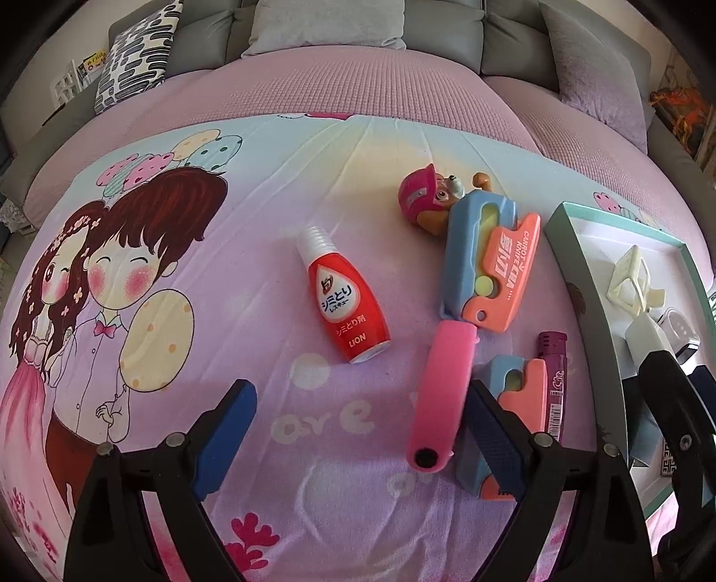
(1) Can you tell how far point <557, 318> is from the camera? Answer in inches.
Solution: The range from the camera to point <557, 318> is 5.5in.
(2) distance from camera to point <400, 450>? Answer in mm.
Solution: From the lens, point <400, 450> is about 113mm away.
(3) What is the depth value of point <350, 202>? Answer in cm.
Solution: From the lens, point <350, 202> is about 17.2cm away.
